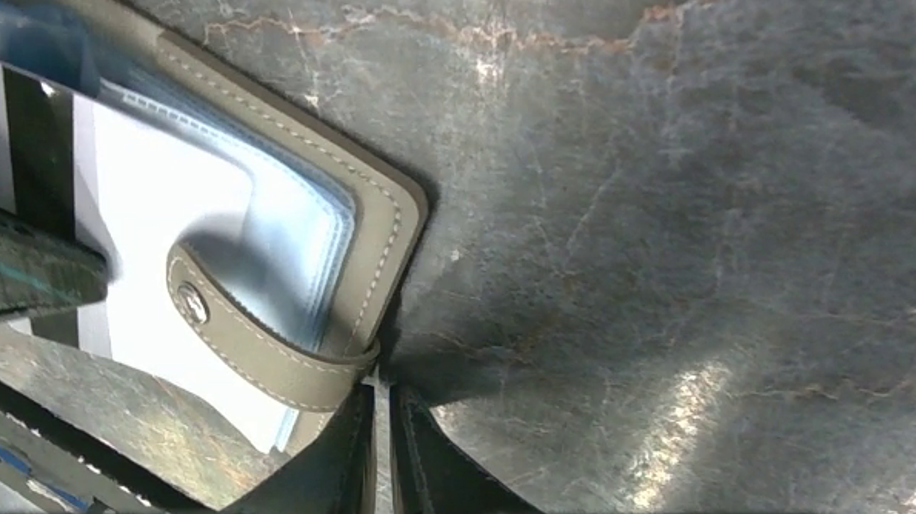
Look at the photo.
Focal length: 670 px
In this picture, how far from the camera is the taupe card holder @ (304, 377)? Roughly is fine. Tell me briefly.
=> The depth is 0.14 meters.
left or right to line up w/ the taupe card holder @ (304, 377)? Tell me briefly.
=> That's left.
